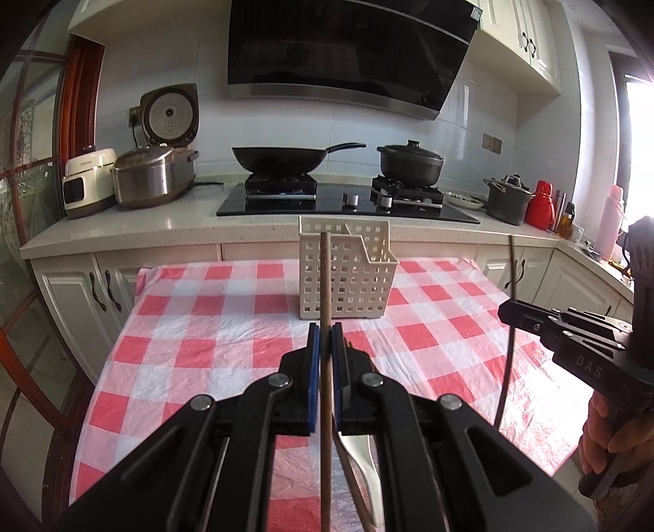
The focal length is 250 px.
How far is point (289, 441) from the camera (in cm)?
21.8
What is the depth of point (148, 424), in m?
0.195
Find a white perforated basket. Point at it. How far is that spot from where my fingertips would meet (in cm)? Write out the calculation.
Where the fingertips would meet: pixel (325, 335), depth ≈ 13.1 cm
White perforated basket: pixel (364, 264), depth ≈ 35.9 cm
Forward = object depth - fingertip depth = 35.9 - 13.1 = 22.8 cm
Right of the fingertips ≈ 5.5 cm
Down from the fingertips ≈ -4.1 cm
Straight-line distance = √(forward² + right² + down²) = √(22.8² + 5.5² + (-4.1)²) = 23.8 cm
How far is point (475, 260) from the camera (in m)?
0.725
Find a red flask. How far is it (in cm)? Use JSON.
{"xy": [539, 215], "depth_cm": 87.8}
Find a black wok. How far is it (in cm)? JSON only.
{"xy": [266, 161], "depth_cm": 64.8}
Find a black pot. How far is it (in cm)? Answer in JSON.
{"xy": [409, 165], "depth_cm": 74.2}
